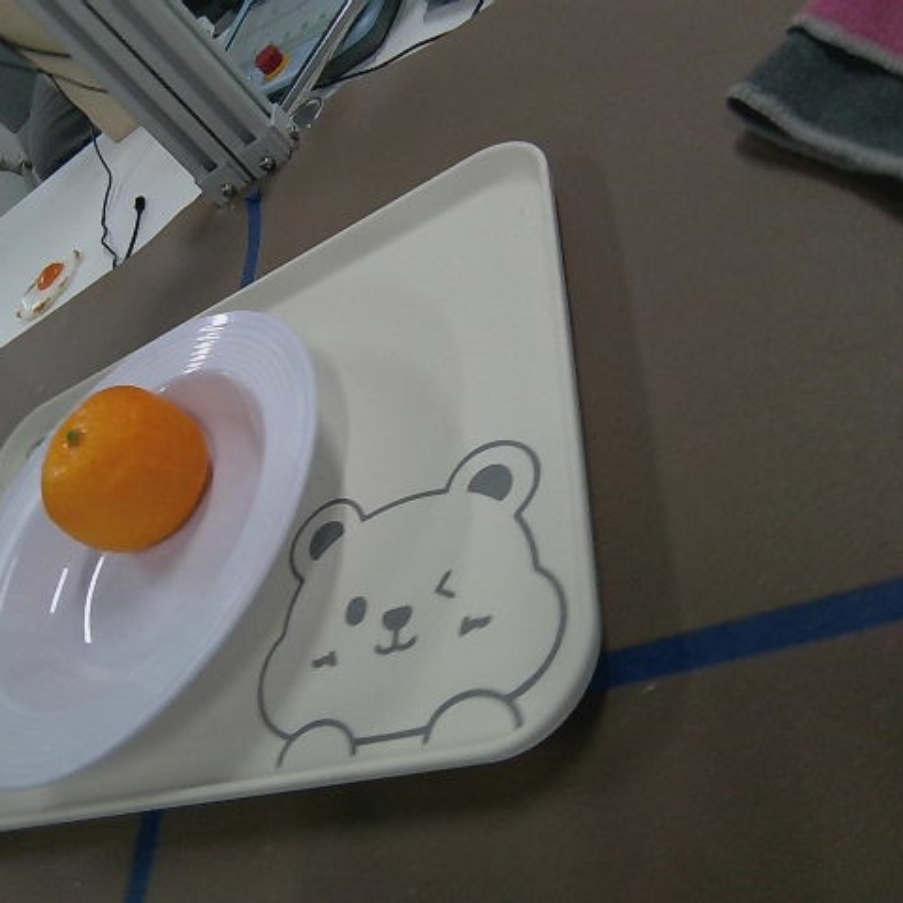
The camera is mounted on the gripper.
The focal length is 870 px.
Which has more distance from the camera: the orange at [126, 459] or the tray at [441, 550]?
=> That would be the orange.
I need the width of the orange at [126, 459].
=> roughly 0.068 m
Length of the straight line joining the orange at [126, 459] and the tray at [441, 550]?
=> The distance is about 0.147 m.
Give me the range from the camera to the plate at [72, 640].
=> Its depth is about 0.402 m.
